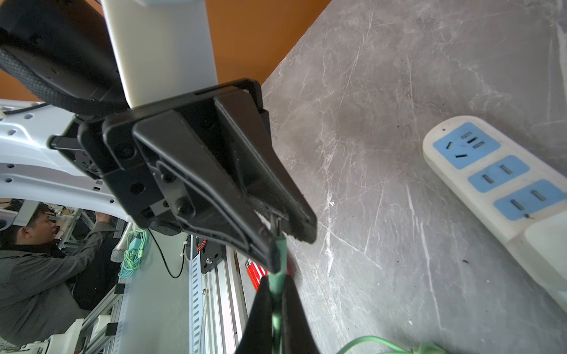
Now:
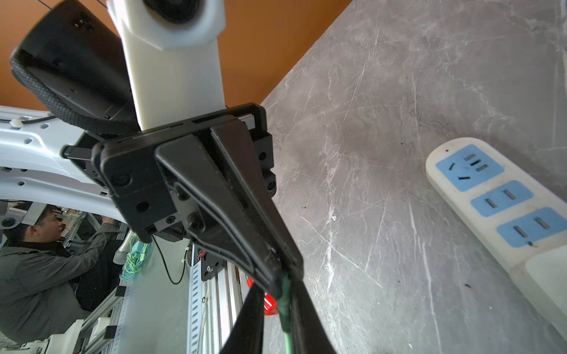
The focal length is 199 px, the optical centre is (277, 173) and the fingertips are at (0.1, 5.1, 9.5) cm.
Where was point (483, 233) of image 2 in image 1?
[480, 209]
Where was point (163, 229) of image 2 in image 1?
[160, 215]
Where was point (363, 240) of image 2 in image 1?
[362, 223]
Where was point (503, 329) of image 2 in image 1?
[500, 300]
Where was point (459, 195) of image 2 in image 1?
[456, 172]
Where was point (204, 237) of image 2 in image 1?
[194, 221]
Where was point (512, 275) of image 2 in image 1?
[509, 248]
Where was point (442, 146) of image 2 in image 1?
[439, 125]
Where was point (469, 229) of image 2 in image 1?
[466, 207]
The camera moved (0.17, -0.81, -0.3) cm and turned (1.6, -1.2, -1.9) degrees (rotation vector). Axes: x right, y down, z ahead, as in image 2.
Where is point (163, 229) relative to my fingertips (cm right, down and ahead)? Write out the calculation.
Same point in image 1: (160, 215)
Lens distortion: small, but non-square pixels can throw off triangulation
Depth by eye ≈ 12.7 cm
Right of the camera ≈ -7.3 cm
Down from the camera ≈ 3.4 cm
Offset = (right, down, depth) - fingertips = (-7.3, 3.4, 12.7) - (0.1, 5.1, 9.5) = (-7.4, -1.7, 3.2) cm
Between the fingers? no
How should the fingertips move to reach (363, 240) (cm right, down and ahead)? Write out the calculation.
Same point in image 1: (362, 223)
Lens distortion: small
Corrected for the turn = (362, 223) rotated by (-1.6, 1.2, 1.9) degrees = (366, 232)
Disparity in y = 232 - 240 = -8 px, too small to triangulate
Depth by eye ≈ 23.9 cm
Right of the camera ≈ 10.4 cm
Down from the camera ≈ 7.6 cm
Offset = (right, down, depth) - fingertips = (10.4, 7.6, 23.9) - (0.1, 5.1, 9.5) = (10.3, 2.5, 14.4) cm
Between the fingers? no
